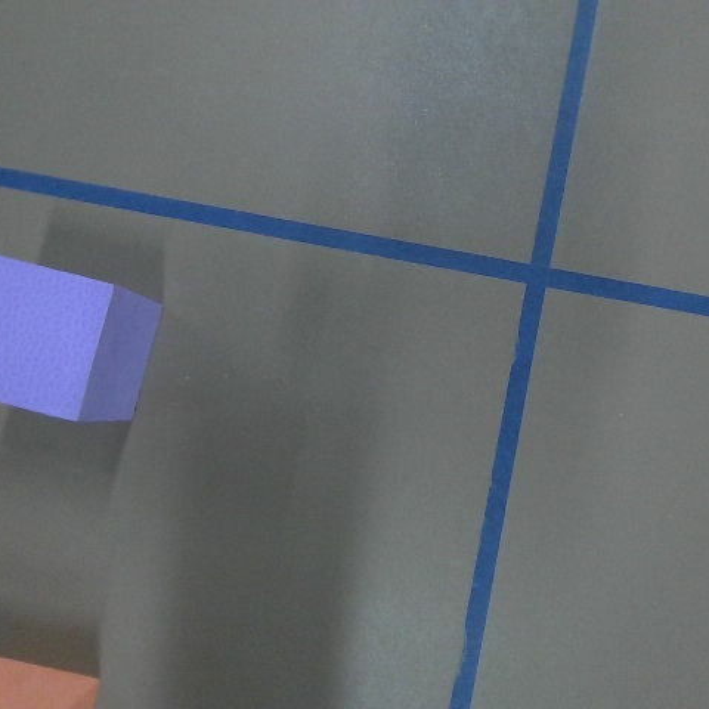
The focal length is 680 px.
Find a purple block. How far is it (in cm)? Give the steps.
Location: (55, 343)
Edge pixels: (35, 411), (71, 274)
Size in the image = sqrt((71 - 35)**2 + (411 - 274)**2) = 142 px
Real size ~ 5.9 cm
Depth = focal length * real size / size in the image = 680 * 5.9 / 142 = 28.3 cm
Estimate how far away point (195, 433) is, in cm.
34.3
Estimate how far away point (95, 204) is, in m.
0.351
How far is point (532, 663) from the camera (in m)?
0.334
